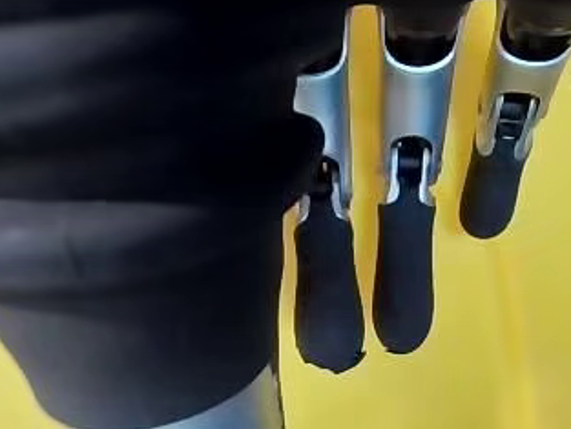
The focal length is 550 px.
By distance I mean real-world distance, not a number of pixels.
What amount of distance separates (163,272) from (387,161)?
0.09 meters

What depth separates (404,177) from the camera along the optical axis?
0.437ft

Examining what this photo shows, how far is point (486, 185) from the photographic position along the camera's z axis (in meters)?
0.14

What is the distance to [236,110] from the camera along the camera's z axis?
0.05m

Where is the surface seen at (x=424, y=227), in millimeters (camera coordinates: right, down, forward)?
(35, 3, 138)

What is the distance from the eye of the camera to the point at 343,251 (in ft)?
0.43

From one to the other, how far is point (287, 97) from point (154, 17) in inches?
0.63

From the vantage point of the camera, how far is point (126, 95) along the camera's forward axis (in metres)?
0.05

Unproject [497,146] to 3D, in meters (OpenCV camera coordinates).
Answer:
(0.052, -0.017, 0.134)

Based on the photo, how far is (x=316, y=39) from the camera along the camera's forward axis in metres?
0.06

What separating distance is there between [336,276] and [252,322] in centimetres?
7.2

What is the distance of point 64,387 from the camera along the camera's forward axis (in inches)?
2.37

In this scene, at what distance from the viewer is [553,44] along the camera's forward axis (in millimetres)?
114

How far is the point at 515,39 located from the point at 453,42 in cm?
1.4

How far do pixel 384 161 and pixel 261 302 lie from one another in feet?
0.26

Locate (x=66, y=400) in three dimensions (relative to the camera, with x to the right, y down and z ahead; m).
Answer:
(-0.024, 0.021, 0.061)

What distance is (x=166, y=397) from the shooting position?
61 mm

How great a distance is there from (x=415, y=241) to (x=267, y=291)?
8.2 centimetres
